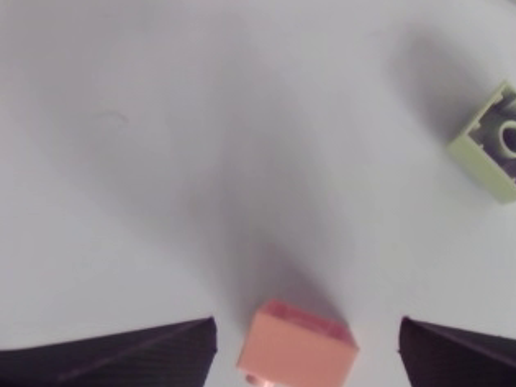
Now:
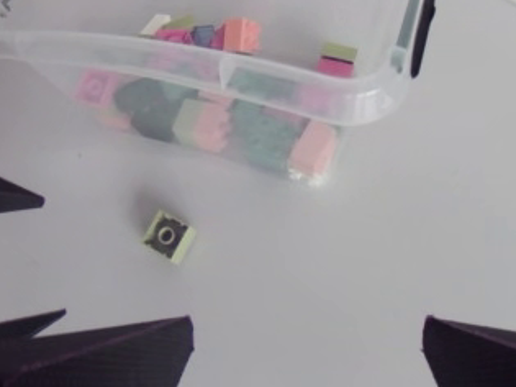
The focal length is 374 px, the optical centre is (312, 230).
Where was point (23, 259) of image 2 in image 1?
[90, 104]
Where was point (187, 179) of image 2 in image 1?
[514, 49]
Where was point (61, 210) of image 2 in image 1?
[212, 18]
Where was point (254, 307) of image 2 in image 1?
out of view
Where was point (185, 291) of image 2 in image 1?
[498, 260]
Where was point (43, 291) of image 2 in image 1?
[125, 180]
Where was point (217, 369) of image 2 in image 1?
out of view
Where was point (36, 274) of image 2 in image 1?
[116, 140]
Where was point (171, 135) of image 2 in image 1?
out of view
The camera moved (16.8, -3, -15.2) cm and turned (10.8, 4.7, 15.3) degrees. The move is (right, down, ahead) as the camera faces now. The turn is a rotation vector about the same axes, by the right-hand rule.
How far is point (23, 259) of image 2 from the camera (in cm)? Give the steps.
In image 1: (90, 104)
Lens distortion: too large to triangulate
Depth by eye: about 28.8 cm
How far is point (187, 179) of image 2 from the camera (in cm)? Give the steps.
In image 1: (514, 49)
Lens distortion: too large to triangulate
Depth by eye: about 31.1 cm
